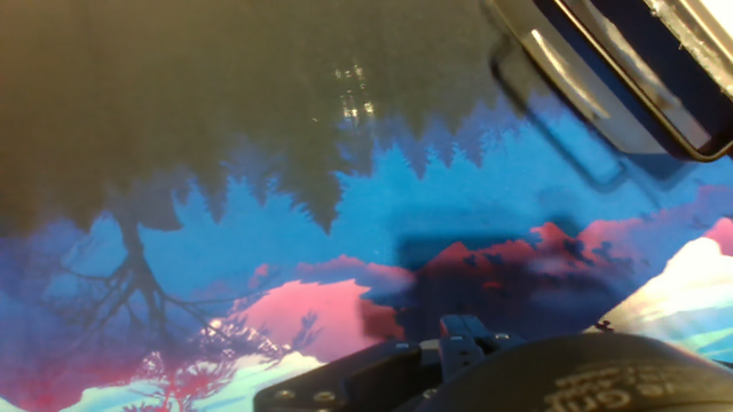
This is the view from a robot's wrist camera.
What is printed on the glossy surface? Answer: It shows dark tree silhouettes against a blue sky with pink and red clouds.
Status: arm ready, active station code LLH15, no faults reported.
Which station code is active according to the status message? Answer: The active station code is LLH15.
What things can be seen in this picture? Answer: A glossy surface printed with a colourful landscape, a dark gripper at the bottom edge, and a shiny metal-edged object at the top right.
What distance is the spot at pixel x=297, y=32 from the camera at (mm)? Answer: 406
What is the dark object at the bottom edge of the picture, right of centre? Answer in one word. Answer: Gripper
